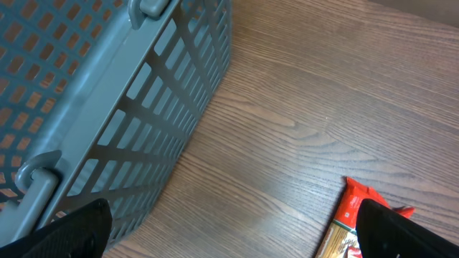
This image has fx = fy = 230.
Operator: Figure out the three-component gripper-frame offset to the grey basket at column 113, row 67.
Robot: 2.3 in left, 1.9 in up and 1.9 in forward
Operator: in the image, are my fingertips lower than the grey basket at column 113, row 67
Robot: yes
